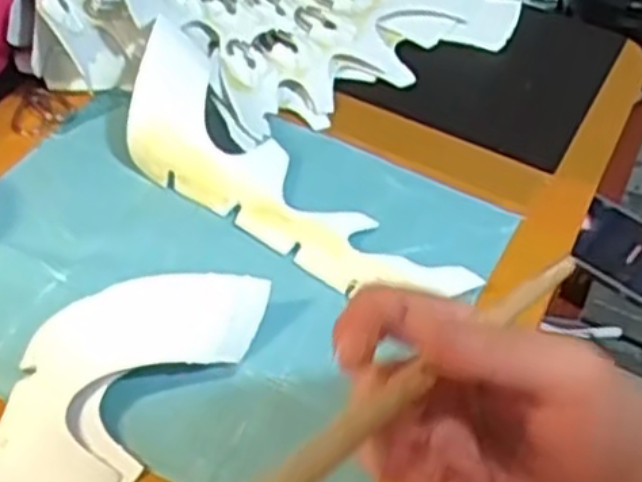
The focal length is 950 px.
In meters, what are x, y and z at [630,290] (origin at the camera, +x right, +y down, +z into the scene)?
(0.235, 0.037, 0.732)

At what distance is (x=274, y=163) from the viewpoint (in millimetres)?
510

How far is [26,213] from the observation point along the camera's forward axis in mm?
477

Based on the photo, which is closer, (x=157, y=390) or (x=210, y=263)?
(x=157, y=390)

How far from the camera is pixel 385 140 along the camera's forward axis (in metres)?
0.547

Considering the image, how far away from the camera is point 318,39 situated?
598mm

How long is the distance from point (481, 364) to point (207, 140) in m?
0.247

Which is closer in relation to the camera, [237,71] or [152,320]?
[152,320]

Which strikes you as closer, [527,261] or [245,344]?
[245,344]

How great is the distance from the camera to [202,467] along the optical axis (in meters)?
0.395

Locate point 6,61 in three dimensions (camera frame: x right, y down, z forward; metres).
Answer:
(-0.181, -0.103, 0.532)

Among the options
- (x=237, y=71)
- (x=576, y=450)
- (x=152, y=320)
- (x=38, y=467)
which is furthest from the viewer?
(x=237, y=71)

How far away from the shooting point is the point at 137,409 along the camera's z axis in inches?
15.74

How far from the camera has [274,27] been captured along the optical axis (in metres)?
0.591

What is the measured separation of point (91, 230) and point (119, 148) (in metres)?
0.061

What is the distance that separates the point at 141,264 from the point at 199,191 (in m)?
0.056

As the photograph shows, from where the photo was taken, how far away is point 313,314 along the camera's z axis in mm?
453

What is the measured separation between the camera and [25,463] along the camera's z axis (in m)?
0.376

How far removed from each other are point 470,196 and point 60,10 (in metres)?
0.250

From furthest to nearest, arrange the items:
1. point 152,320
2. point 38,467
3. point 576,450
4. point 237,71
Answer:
point 237,71
point 152,320
point 38,467
point 576,450

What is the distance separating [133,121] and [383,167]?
0.469 feet

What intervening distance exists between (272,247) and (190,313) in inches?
3.04

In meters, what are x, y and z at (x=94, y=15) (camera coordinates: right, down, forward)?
(-0.131, -0.130, 0.537)
